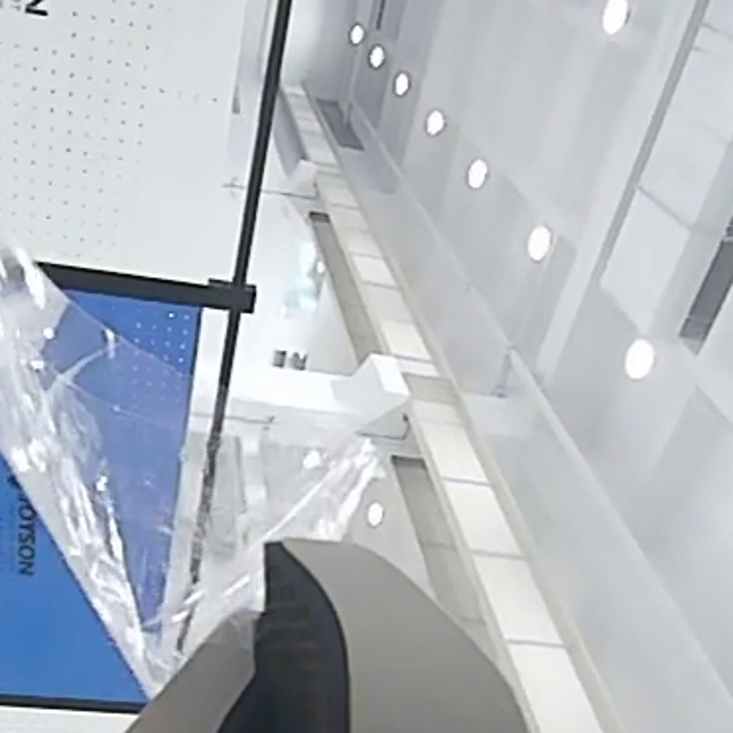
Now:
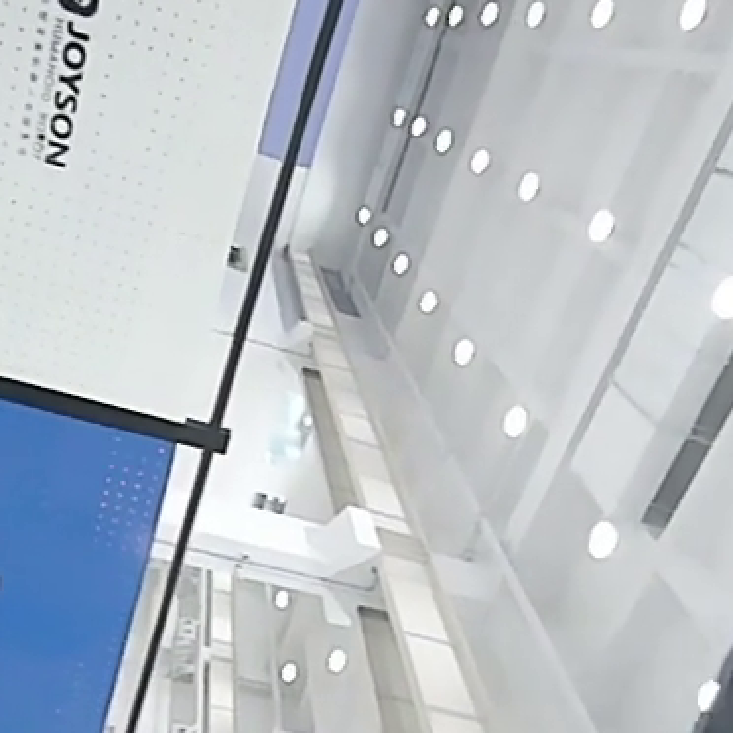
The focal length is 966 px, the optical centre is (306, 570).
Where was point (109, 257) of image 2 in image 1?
[106, 113]
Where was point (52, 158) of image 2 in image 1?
[32, 7]
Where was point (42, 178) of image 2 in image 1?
[24, 31]
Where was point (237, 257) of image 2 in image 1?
[241, 101]
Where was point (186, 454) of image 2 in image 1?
[212, 317]
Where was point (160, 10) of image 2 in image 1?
out of view
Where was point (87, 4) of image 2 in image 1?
out of view
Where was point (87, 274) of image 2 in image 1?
[86, 136]
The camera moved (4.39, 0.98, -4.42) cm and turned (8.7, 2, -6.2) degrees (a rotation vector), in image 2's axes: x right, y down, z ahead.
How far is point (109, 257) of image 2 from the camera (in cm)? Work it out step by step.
In image 1: (106, 113)
Lens distortion: too large to triangulate
Depth by eye: about 232.2 cm
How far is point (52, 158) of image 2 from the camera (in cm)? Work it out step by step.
In image 1: (32, 7)
Lens distortion: too large to triangulate
Depth by eye: about 219.7 cm
